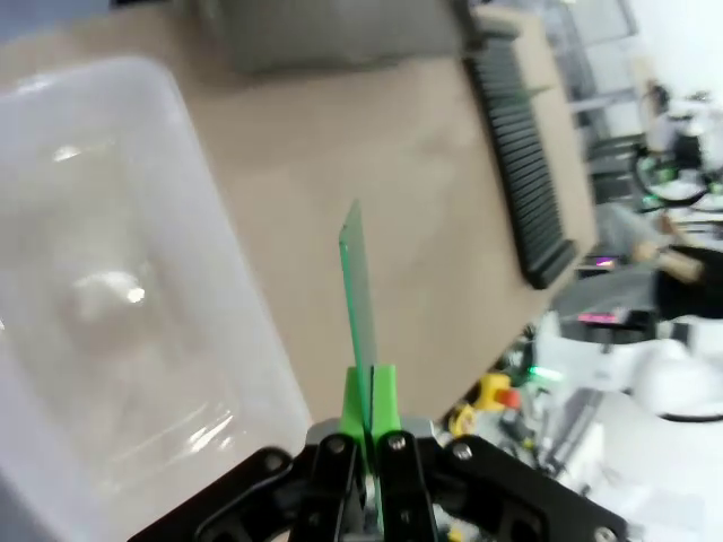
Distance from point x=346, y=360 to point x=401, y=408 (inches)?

4.6

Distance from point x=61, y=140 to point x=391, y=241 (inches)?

14.6

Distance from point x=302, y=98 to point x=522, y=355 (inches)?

30.4

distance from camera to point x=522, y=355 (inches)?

35.9

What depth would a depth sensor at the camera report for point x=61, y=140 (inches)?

10.1

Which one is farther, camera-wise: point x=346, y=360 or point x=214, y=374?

point x=346, y=360

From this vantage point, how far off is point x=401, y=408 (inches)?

20.0

